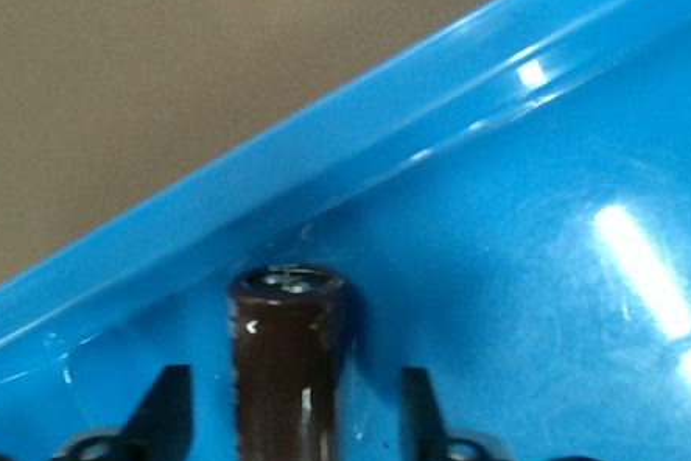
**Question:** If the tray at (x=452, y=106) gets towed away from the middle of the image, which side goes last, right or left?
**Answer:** Left.

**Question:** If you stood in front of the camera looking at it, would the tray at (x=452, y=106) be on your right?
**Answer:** No.

